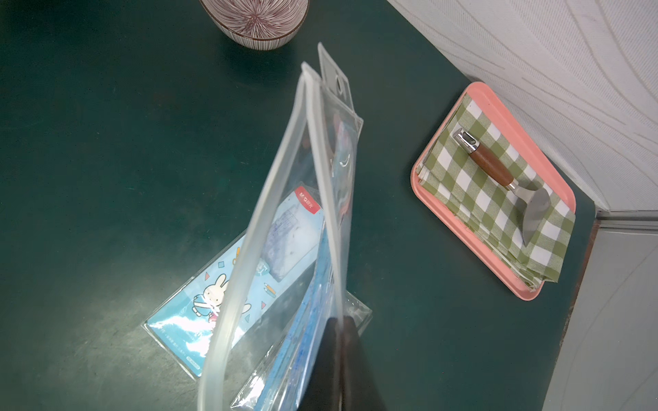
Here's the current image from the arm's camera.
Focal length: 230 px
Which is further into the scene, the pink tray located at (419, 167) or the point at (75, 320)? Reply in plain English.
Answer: The pink tray located at (419, 167), I'd say.
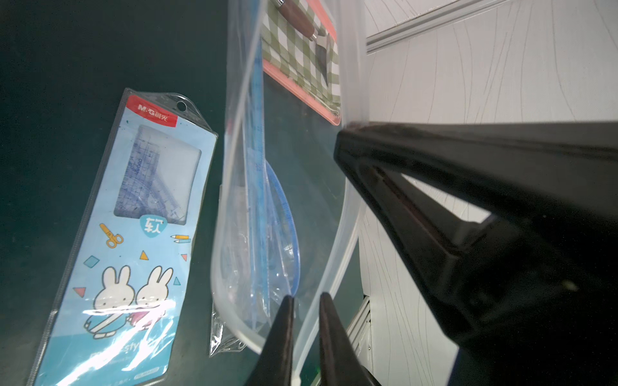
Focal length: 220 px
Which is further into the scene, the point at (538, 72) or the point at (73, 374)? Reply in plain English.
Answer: The point at (538, 72), I'd say.
